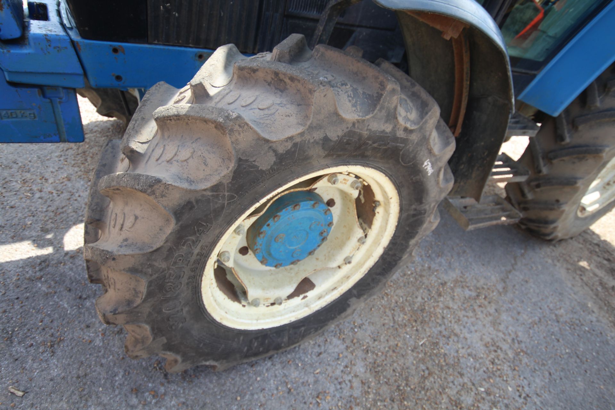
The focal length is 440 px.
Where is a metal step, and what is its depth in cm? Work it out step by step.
Location: (481, 211)
Opposite edges: (444, 206), (520, 214)
Apparent size = sqrt((520 - 444)^2 + (214 - 206)^2) = 76 px
Actual size ≈ 33.2 cm
Distance = focal length * actual size / apparent size = 440 * 33.2 / 76 = 192.2 cm
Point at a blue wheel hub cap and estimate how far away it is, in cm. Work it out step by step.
Location: (290, 229)
Opposite edges: (254, 254), (326, 204)
Apparent size = sqrt((326 - 254)^2 + (254 - 204)^2) = 88 px
Actual size ≈ 27.3 cm
Distance = focal length * actual size / apparent size = 440 * 27.3 / 88 = 136.5 cm
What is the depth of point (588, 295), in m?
2.18
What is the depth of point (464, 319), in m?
1.93
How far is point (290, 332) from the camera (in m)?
1.56
